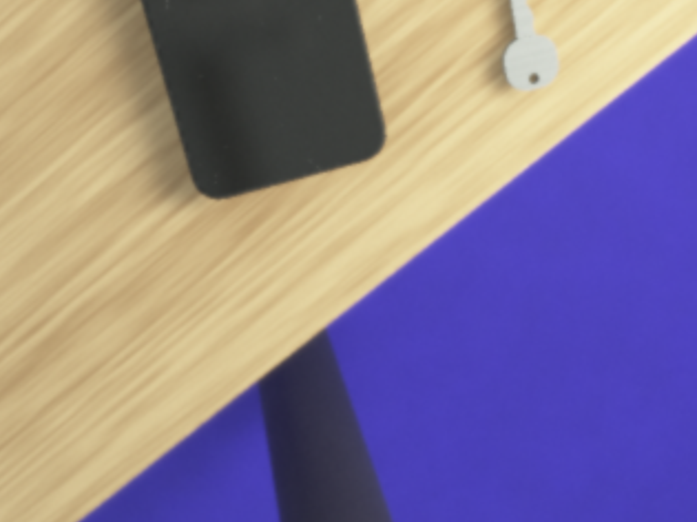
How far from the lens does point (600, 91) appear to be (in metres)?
0.411

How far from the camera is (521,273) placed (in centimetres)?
127.9

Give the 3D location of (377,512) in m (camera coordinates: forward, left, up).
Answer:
(0.839, -0.021, -0.192)

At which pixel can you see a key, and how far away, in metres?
[525, 43], 0.397 metres

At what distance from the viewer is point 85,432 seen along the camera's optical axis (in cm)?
42.3

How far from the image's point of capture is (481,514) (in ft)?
4.496

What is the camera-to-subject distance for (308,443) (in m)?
0.931

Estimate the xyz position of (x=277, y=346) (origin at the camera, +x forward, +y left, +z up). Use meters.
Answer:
(0.423, 0.028, -0.033)

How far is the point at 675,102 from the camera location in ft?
4.077

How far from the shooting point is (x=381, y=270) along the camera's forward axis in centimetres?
42.0

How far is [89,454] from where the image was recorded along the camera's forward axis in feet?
1.397
